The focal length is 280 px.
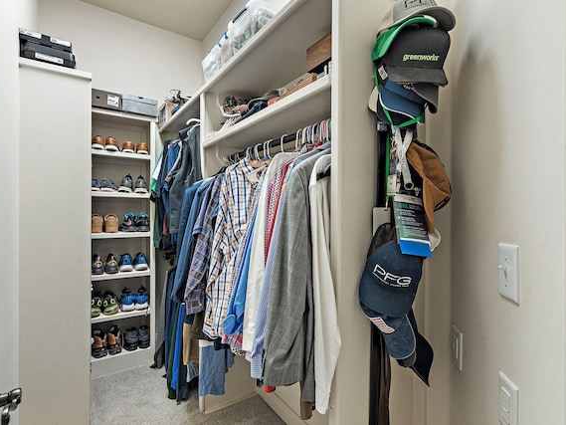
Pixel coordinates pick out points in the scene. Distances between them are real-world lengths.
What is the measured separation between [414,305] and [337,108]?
2.42ft

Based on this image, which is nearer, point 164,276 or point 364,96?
point 364,96

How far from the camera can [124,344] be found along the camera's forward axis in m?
2.35

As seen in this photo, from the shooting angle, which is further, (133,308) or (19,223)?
(133,308)

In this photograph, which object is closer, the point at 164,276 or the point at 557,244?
the point at 557,244

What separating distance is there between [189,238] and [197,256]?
0.49 ft

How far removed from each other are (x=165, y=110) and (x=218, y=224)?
1580 mm

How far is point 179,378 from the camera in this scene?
5.83ft

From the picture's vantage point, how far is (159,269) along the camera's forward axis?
2712 mm

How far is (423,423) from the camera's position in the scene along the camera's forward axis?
1006 millimetres

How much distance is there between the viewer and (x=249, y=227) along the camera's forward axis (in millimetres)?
1116

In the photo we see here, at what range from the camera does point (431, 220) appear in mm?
768

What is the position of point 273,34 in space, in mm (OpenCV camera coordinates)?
(-44, -749, 1168)

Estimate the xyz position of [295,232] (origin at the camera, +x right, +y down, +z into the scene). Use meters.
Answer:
(0.04, 0.06, 0.85)

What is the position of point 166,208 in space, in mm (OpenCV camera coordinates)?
(-953, -33, 2238)

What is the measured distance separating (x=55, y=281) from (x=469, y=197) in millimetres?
1984

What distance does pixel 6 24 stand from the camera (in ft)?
3.81

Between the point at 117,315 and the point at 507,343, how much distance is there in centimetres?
248

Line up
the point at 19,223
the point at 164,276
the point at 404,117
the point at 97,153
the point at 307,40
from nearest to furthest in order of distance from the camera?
the point at 404,117
the point at 307,40
the point at 19,223
the point at 97,153
the point at 164,276

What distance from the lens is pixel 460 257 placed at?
865mm

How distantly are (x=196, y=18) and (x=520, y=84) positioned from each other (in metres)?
2.82

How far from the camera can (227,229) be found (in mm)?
1277

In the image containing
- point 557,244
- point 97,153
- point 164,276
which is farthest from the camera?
point 164,276
